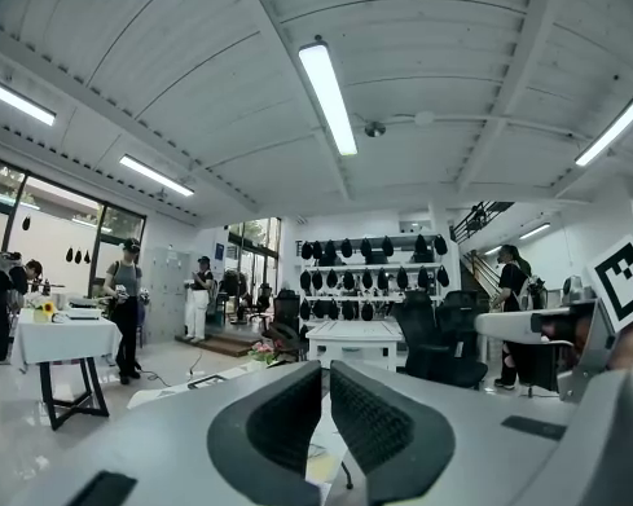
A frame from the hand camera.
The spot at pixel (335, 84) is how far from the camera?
around 1.22 meters

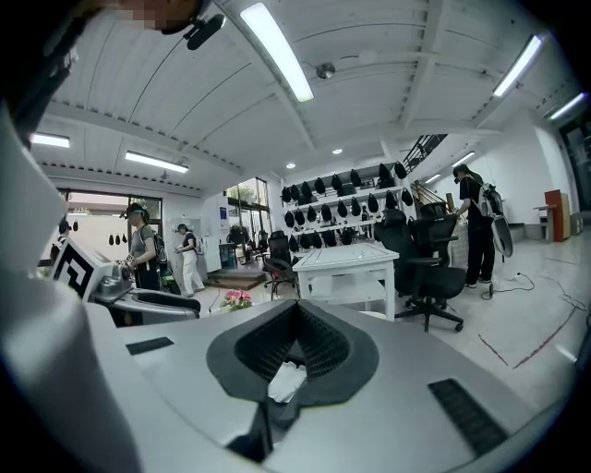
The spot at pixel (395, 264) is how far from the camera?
around 1.03 meters

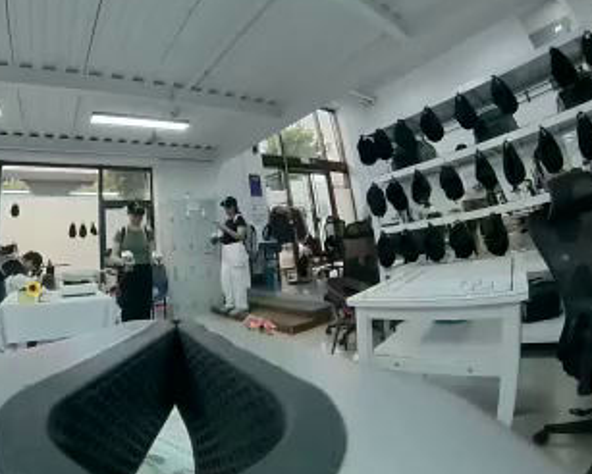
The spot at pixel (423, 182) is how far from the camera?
around 2.29 meters

